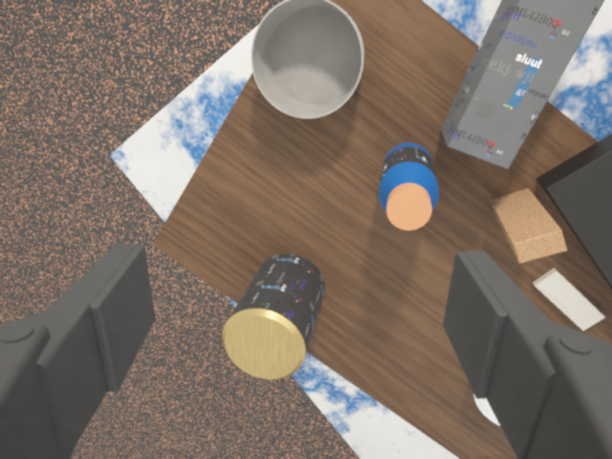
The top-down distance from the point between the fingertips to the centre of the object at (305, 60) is 64 mm.
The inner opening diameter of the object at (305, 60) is 84 mm.
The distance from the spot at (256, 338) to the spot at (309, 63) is 237 mm.
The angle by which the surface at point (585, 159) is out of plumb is 1°.
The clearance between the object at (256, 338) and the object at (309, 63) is 145 mm.
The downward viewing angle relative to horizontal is 63°.
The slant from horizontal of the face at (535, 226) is 90°.
